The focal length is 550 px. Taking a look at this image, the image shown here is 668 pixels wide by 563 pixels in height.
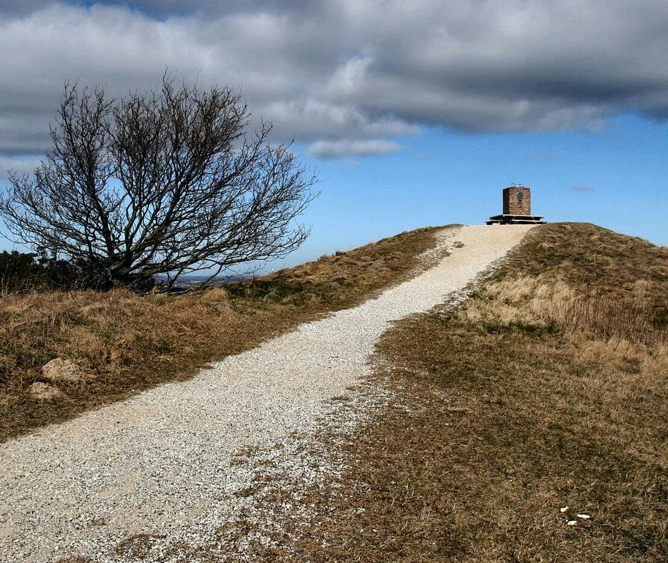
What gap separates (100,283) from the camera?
15.1 metres

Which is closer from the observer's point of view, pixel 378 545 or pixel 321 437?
pixel 378 545

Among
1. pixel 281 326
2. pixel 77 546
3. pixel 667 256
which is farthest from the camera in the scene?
pixel 667 256

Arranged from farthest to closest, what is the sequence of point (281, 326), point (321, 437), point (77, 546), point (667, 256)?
1. point (667, 256)
2. point (281, 326)
3. point (321, 437)
4. point (77, 546)

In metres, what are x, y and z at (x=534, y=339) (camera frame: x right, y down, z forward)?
(4.57, 1.32, 12.48)

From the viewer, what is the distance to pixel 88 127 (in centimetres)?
1349

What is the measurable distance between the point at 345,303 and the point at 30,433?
10.8 meters

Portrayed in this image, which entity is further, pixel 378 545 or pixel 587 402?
pixel 587 402

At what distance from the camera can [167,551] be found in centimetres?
407

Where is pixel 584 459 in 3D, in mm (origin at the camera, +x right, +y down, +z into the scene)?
(2770, 1969, 6014)

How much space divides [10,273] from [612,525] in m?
14.5

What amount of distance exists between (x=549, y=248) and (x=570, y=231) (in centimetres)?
385

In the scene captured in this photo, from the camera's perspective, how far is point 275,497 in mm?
4900

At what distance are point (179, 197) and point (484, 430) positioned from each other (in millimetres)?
10624

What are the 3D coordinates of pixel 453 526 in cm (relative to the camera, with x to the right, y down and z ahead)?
(99, 202, 450)

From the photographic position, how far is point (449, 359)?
10455mm

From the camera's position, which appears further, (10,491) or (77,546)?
(10,491)

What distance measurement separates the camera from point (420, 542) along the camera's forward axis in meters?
4.27

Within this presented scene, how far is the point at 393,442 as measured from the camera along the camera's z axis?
20.6ft

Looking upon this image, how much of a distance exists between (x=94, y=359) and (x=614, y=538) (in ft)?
23.7

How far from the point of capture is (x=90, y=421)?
262 inches

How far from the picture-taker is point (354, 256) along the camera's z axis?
971 inches

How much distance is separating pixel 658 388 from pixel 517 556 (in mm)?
6440
